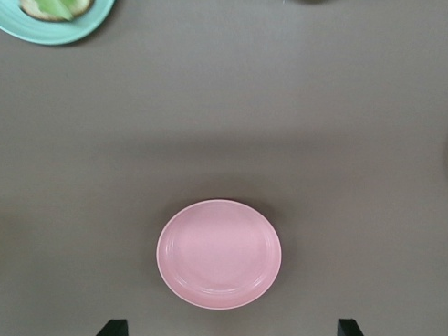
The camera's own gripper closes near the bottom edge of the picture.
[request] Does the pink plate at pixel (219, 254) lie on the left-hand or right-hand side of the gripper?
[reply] left
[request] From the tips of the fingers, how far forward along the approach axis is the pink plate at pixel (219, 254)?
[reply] approximately 41.8 cm
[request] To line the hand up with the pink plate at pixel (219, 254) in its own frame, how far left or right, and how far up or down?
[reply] left by 5.2 cm / down by 7.6 cm
